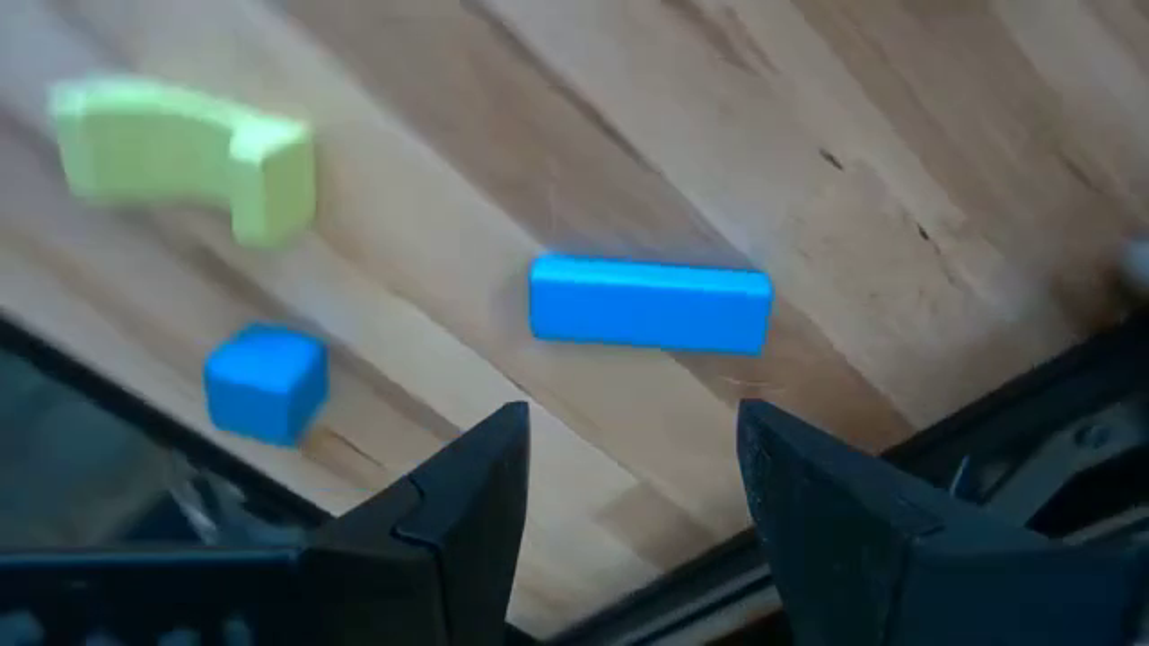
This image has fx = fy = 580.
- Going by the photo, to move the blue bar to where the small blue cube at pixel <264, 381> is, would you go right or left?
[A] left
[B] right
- [A] left
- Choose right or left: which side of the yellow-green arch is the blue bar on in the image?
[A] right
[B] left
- [A] right
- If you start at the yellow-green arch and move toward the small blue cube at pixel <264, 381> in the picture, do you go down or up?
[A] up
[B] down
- [B] down
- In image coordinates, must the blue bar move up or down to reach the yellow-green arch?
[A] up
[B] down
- [A] up
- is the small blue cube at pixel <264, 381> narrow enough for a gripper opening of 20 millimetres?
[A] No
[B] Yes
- [A] No
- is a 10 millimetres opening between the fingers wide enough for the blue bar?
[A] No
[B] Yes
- [A] No
